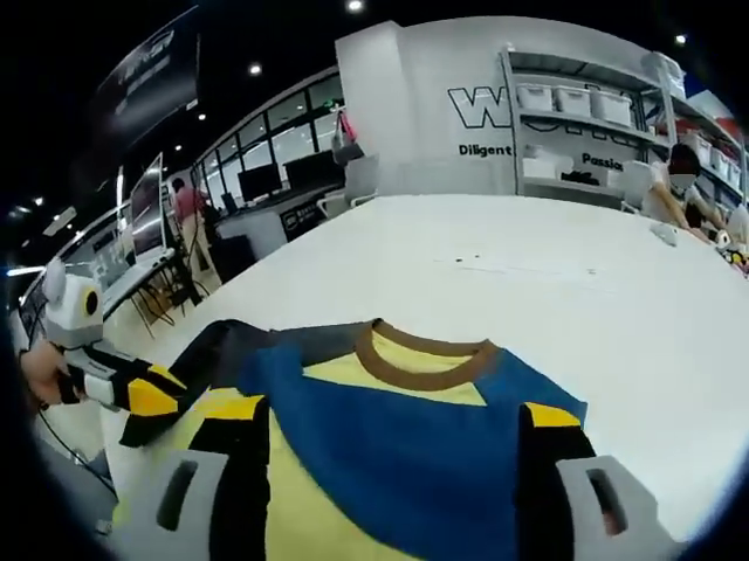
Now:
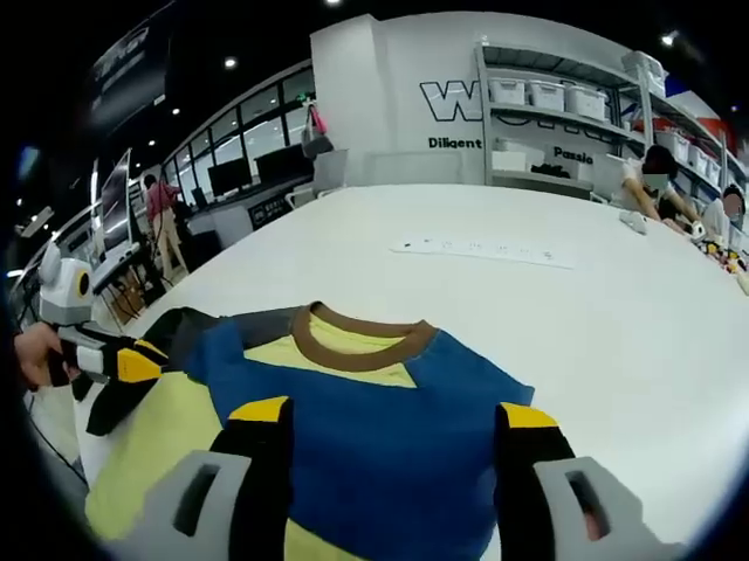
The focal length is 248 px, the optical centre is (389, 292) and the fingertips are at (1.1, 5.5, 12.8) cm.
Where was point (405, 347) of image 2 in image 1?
[473, 366]
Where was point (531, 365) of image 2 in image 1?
[583, 381]
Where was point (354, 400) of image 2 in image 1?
[420, 416]
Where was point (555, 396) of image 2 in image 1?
[603, 410]
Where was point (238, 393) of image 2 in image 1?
[297, 409]
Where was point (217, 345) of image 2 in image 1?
[273, 362]
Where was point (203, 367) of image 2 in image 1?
[257, 384]
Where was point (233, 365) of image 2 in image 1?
[291, 382]
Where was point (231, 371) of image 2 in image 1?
[288, 387]
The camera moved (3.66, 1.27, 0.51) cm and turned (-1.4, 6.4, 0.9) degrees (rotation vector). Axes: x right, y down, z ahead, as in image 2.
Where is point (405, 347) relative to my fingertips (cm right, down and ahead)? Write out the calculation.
Same point in image 1: (473, 366)
Lens distortion: too large to triangulate
Depth ~ 20.4 cm
Right of the camera = (x - centre x) * depth / focal length = (405 - 389) * 20.4 / 248 = 1.3 cm
Down from the camera = (y - centre y) * depth / focal length = (347 - 292) * 20.4 / 248 = 4.5 cm
From the fingertips = (right, down, depth) - fingertips = (1.3, 4.5, 20.4) - (1.1, 5.5, 12.8) = (0.2, -1.0, 7.6) cm
Between the fingers? no
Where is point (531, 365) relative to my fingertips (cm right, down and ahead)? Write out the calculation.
Same point in image 1: (583, 381)
Lens distortion: too large to triangulate
Depth ~ 17.3 cm
Right of the camera ~ 11.7 cm
Down from the camera ~ 6.0 cm
From the fingertips = (right, down, depth) - fingertips = (11.7, 6.0, 17.3) - (1.1, 5.5, 12.8) = (10.6, 0.5, 4.5) cm
Between the fingers? no
